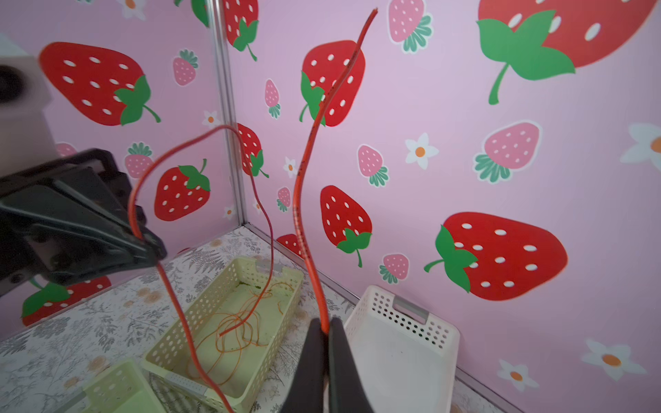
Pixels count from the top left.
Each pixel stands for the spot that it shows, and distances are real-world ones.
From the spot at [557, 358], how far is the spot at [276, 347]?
51cm.
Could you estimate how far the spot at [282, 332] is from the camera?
52cm.
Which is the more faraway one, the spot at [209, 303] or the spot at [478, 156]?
The spot at [209, 303].
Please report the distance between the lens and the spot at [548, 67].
30cm.
